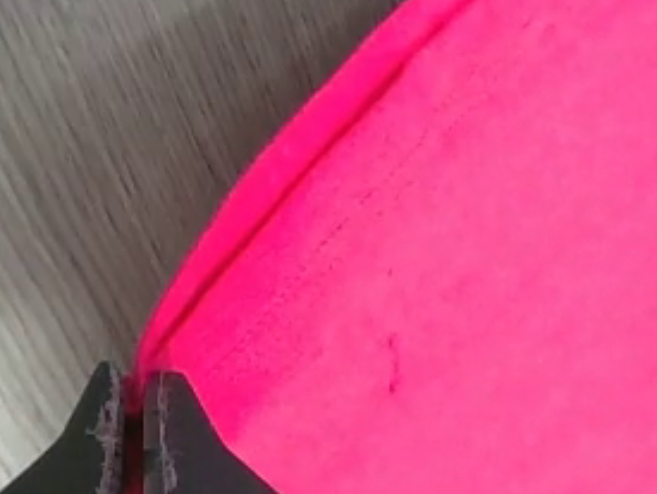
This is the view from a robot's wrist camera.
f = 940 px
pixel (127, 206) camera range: 216mm
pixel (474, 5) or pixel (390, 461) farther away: Pixel (390, 461)
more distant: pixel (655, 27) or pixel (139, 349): Pixel (655, 27)
